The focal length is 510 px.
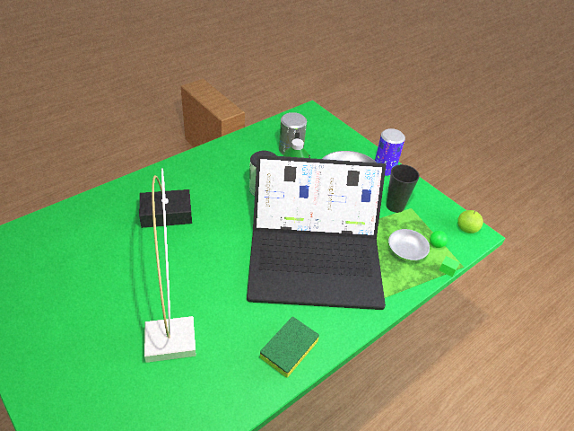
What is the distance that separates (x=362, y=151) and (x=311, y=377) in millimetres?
755

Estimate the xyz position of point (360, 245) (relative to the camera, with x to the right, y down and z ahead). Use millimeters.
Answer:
(179, 73, 1250)

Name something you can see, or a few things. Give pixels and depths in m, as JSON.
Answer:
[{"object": "can", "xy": [291, 130], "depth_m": 1.421}, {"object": "block", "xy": [448, 266], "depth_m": 1.203}, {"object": "ball", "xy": [439, 239], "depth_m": 1.249}, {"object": "bowl", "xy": [409, 245], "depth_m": 1.272}]

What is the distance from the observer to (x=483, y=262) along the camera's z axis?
225.3 cm

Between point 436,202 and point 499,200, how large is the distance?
132.2cm

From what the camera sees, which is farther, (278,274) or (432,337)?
(432,337)

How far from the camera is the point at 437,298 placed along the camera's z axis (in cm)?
209.7

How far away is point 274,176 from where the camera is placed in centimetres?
122.1

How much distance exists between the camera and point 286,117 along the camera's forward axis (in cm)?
144.2

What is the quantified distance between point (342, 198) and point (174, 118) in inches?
72.46

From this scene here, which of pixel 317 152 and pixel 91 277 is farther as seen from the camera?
pixel 317 152

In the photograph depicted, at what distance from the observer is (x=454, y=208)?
138.6 centimetres

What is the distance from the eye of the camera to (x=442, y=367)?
1.877 metres

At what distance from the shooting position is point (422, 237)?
126.7cm

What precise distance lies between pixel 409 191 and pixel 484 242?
0.233 meters

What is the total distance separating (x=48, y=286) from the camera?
111.8cm

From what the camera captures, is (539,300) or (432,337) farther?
(539,300)

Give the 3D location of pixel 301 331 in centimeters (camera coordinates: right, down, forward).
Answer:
(3.1, 23.9, 105.4)
